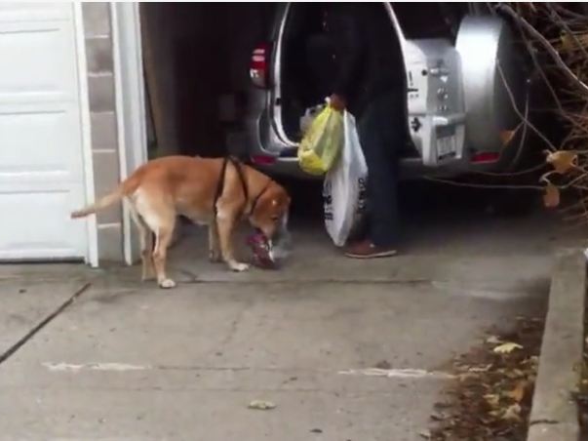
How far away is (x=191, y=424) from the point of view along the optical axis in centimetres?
525

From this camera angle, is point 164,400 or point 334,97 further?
point 334,97

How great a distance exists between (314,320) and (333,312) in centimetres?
18

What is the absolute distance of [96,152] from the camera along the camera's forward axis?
795 centimetres

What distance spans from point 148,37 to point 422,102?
2435 millimetres

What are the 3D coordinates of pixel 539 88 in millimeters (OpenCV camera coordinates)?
(1730, -931, 8893)

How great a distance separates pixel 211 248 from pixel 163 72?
1931mm

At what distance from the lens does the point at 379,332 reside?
21.3 feet

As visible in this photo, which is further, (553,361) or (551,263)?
(551,263)

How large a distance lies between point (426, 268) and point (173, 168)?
5.52 feet

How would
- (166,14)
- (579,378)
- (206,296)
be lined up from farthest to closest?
(166,14) → (206,296) → (579,378)

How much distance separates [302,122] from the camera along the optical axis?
881 centimetres

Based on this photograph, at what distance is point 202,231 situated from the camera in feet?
30.6

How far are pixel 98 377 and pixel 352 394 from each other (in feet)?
4.09

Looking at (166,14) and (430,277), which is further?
(166,14)

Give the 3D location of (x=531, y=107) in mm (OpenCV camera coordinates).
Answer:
(1625, -769, 8625)

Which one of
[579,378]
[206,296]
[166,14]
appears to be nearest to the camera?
[579,378]

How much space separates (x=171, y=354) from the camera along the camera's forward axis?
247 inches

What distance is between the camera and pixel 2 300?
295 inches

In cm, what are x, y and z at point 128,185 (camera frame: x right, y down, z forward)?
(-99, -21, 748)

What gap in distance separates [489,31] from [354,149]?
43.6 inches

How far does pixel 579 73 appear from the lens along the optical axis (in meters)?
6.00

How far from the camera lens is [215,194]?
780 cm
